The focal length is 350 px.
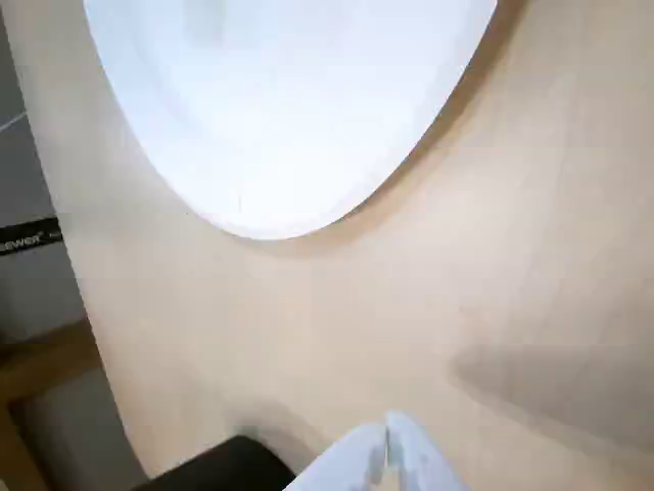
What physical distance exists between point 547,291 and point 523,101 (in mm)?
42

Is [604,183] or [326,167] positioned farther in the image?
[326,167]

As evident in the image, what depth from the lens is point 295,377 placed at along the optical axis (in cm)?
15.0

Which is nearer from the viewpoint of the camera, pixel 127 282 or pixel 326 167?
pixel 326 167

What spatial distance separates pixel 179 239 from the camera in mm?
182

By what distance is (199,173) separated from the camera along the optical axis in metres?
0.14

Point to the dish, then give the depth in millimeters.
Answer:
(297, 123), 104 millimeters

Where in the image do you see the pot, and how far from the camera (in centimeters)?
(220, 464), 16.8 centimeters

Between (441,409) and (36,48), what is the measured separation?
0.978ft

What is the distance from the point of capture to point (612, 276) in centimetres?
7.3

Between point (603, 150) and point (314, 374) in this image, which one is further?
point (314, 374)

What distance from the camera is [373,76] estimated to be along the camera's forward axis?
8.5 centimetres

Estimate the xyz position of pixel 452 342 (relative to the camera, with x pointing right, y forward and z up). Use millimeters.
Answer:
(43, 99, -20)

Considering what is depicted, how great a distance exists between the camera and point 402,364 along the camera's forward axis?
0.11m

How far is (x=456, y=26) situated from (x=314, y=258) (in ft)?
0.24

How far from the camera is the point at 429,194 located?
9.3cm

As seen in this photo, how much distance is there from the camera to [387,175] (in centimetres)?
8.7

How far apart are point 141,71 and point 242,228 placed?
0.08m

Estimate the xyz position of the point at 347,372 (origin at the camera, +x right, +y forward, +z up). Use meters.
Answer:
(0.018, 0.128, -0.038)
